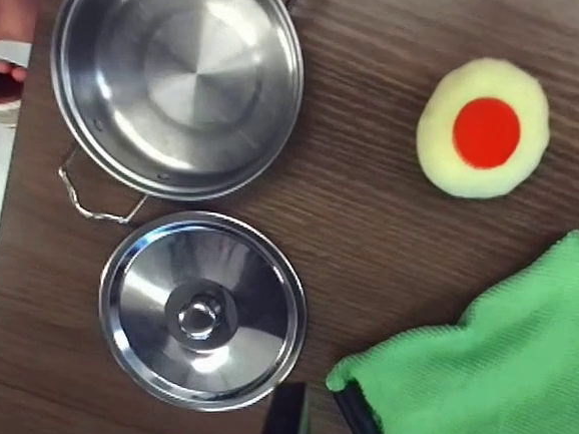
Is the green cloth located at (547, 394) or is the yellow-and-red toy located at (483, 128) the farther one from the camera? green cloth
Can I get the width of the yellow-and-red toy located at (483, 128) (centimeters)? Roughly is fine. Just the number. 5
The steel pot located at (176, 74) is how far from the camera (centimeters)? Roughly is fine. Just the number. 31
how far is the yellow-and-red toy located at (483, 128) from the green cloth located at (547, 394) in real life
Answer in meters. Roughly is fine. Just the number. 0.12
